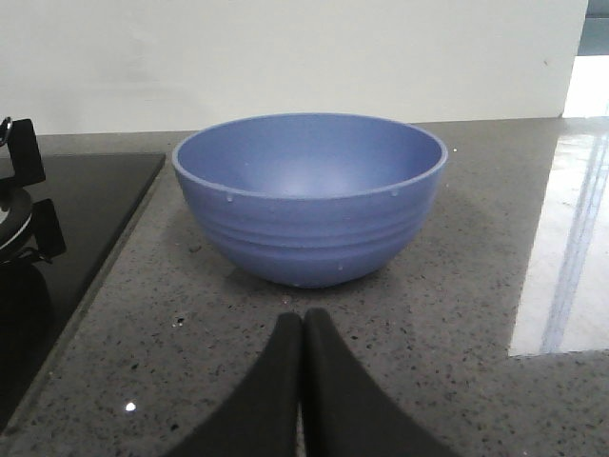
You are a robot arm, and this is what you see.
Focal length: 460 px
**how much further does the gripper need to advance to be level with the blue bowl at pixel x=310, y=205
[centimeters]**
8.6 cm

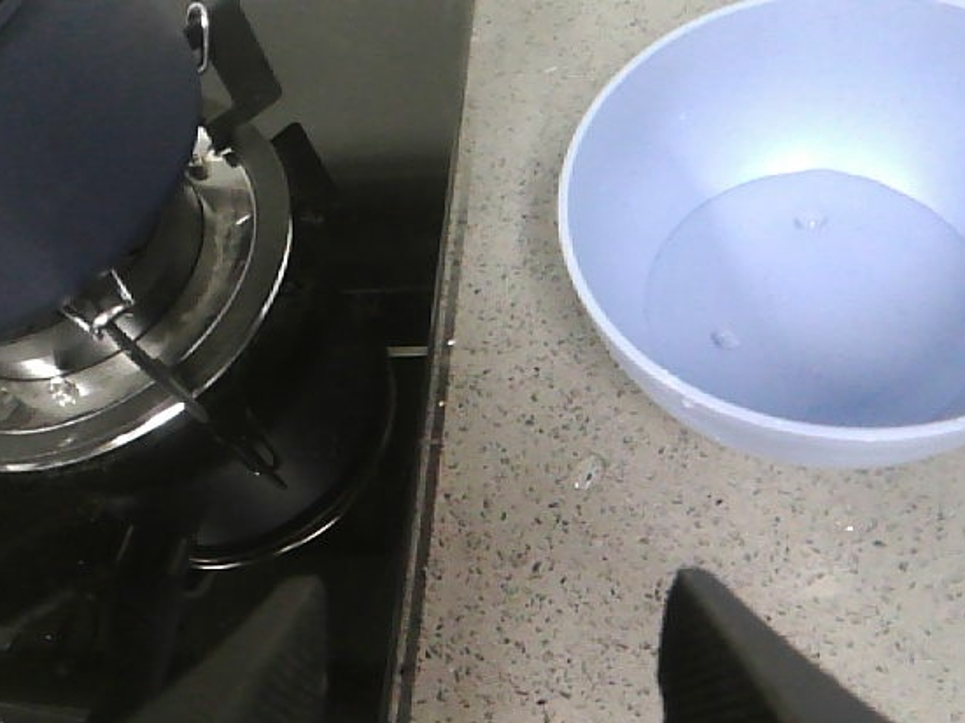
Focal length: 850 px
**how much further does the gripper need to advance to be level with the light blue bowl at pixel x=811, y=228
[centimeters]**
19.6 cm

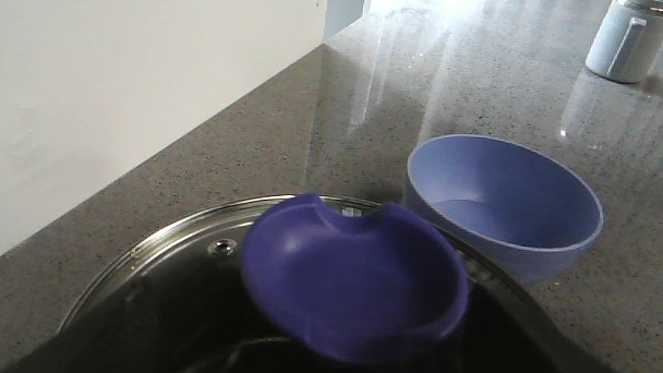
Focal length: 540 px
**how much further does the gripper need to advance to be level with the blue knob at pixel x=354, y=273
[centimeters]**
3.6 cm

